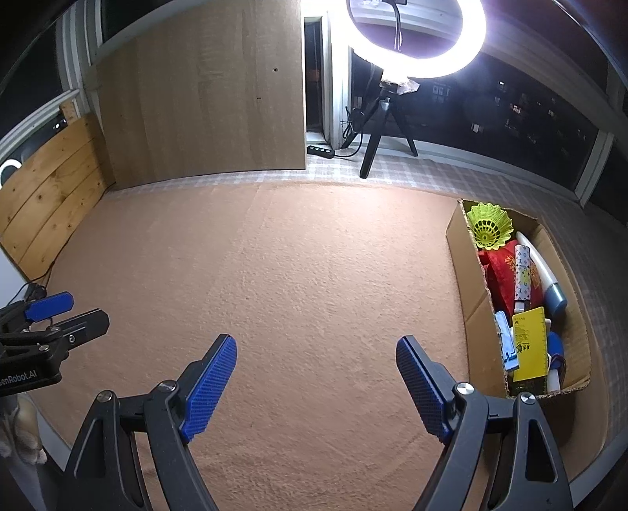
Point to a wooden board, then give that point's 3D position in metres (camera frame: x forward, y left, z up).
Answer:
[204,98], at (0.349, 0.216, 0.341)

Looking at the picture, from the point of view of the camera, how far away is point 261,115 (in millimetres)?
375

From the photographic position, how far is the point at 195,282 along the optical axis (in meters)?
0.285

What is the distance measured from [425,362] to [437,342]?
0.541ft

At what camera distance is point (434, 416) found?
6.6 cm

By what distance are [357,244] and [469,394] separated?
0.259 m

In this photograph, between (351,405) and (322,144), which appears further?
(322,144)

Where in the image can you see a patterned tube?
[524,275]

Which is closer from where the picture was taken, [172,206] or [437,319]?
[437,319]

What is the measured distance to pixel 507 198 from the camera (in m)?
0.396

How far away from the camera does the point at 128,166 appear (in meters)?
0.443

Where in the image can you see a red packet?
(502, 271)

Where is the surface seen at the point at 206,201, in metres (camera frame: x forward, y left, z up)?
(0.393, 0.195, 0.127)

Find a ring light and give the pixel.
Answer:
[416, 43]

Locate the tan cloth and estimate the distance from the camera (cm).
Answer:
[314,283], 27.7 cm

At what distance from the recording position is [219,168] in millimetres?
452

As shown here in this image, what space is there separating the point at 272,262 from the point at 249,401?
0.543ft

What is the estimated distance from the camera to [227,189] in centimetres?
41.0

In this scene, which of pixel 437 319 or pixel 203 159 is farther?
pixel 203 159

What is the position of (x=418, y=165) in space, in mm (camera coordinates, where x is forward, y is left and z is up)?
(457, -227, 232)

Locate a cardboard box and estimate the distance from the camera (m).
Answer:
[459,244], 0.264 m

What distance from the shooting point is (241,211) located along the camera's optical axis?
36.6cm

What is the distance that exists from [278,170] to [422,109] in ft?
1.486
